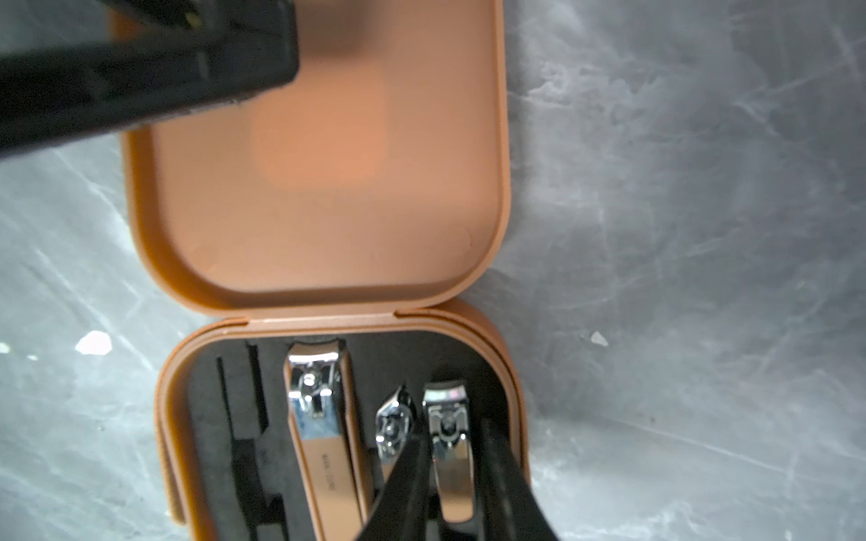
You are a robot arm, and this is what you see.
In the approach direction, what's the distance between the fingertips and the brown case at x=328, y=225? I'd say 2.5 cm.
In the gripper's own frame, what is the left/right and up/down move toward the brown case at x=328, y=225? You'd move 3.5 cm to the left and 5.7 cm up.
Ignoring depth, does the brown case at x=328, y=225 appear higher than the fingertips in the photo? Yes.
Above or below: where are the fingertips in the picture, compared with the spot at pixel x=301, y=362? The fingertips appear below the spot at pixel x=301, y=362 in the picture.
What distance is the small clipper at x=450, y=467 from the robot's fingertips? That's about 0.8 cm.
